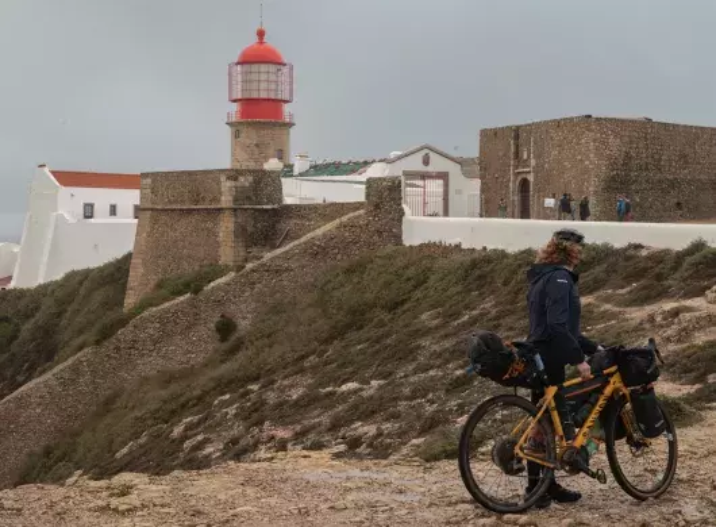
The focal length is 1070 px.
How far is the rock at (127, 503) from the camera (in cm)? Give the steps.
Edge pixels: (109, 508), (141, 501)
True span ≈ 19.9 cm
Apparent span = √((141 − 109)² + (508 − 501)²) = 33 px
Distance = focal length × true span ÷ apparent span = 1070 × 19.9 ÷ 33 = 645.2 cm
